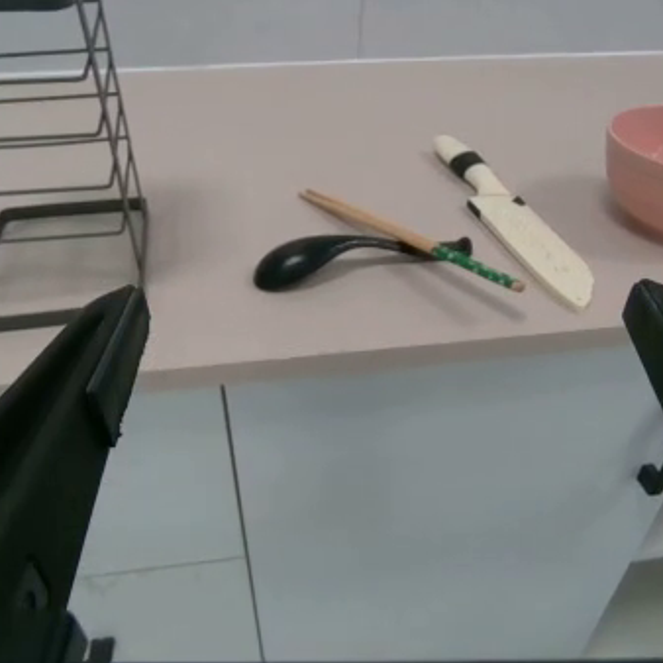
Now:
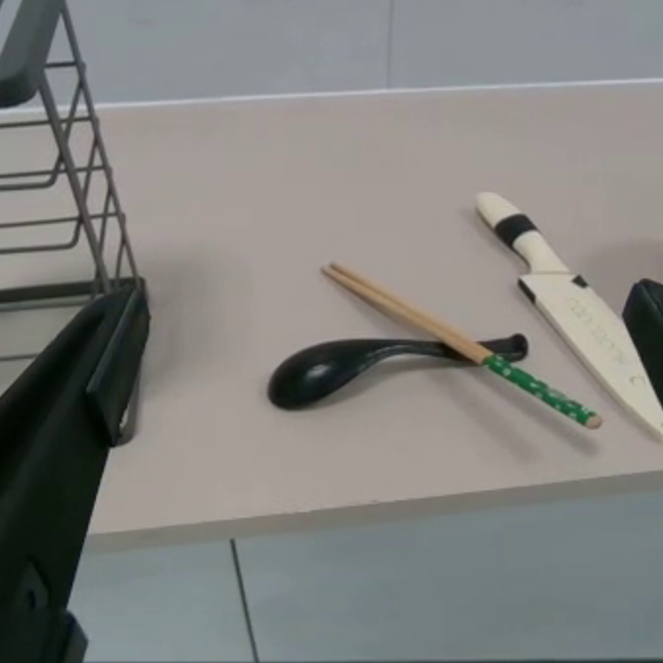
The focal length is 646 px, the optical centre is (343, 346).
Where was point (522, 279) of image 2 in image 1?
[470, 200]
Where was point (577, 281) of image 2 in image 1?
[516, 201]
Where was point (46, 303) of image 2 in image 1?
[59, 218]
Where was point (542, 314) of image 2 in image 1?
[485, 225]
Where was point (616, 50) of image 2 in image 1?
[565, 25]
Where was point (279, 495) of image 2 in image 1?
[264, 347]
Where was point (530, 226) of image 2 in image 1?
[478, 160]
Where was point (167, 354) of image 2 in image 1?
[167, 254]
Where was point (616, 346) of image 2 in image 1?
[546, 248]
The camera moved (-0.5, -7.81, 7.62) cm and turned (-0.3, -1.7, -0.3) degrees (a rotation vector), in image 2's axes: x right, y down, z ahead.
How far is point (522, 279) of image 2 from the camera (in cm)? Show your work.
Same point in image 1: (470, 200)
Lens distortion: small
With the camera's turn undone = (470, 200) rotated by (0.3, 1.7, 0.3) degrees = (491, 196)
Parallax in y = 196 − 279 = -83 px
Pixels from centre = 196 − 346 = -150 px
Depth = (focal length × move down − pixels from centre × move ahead) / parallax = (646 × (-7.81) − (-150) × 7.62) / (-83) = (-5045.26 − (-1143)) / (-83) = -3902.26 / (-83) = 47.0 cm
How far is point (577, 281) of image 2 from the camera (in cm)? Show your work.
Same point in image 1: (516, 201)
Lens distortion: small
With the camera's turn undone = (516, 201) rotated by (0.3, 1.7, 0.3) degrees = (538, 197)
Parallax in y = 197 − 281 = -84 px
Pixels from centre = 197 − 346 = -149 px
Depth = (focal length × move down − pixels from centre × move ahead) / parallax = (646 × (-7.81) − (-149) × 7.62) / (-84) = (-5045.26 − (-1135.38)) / (-84) = -3909.88 / (-84) = 46.5 cm
